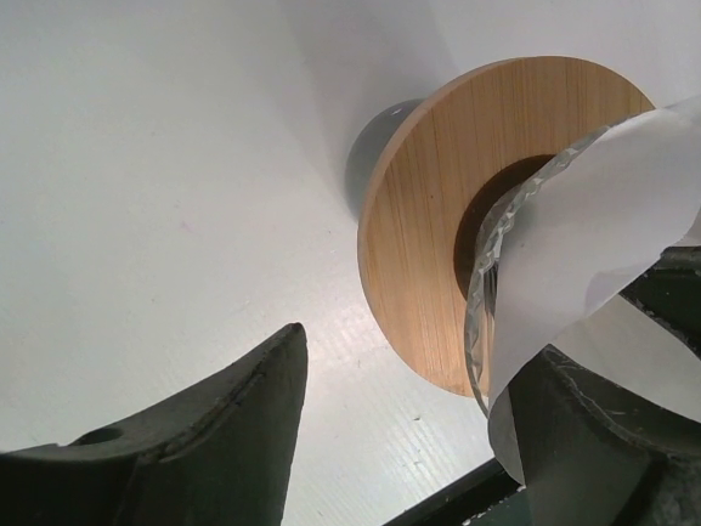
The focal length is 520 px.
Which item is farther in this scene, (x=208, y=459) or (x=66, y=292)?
(x=66, y=292)

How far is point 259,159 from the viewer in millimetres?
285

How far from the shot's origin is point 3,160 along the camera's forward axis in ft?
0.87

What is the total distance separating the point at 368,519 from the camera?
38.1 centimetres

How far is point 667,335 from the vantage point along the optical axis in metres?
0.13

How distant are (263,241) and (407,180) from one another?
0.16 metres

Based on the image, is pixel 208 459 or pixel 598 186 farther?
pixel 598 186

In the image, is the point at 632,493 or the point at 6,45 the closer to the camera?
the point at 632,493

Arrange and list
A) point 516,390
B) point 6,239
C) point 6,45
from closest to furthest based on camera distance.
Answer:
point 516,390, point 6,45, point 6,239

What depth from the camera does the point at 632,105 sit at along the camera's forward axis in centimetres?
16.1

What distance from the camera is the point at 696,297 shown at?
11.5cm

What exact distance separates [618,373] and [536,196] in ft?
0.22

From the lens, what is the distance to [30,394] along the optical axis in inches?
11.90

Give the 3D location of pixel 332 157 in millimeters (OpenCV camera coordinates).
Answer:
(-9, -58, 291)

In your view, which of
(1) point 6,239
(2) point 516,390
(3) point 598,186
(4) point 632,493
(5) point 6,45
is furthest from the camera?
(1) point 6,239

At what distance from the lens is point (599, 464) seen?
7.0cm

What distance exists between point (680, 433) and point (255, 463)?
0.239 feet

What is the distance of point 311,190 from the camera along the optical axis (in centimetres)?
29.5

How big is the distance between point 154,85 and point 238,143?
0.151 feet

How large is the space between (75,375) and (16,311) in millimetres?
46

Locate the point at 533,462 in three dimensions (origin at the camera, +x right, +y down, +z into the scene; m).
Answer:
(0.040, 0.043, 0.108)

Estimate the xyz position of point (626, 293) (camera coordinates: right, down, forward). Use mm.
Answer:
(75, 8, 134)

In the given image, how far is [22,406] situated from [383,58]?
0.27 meters
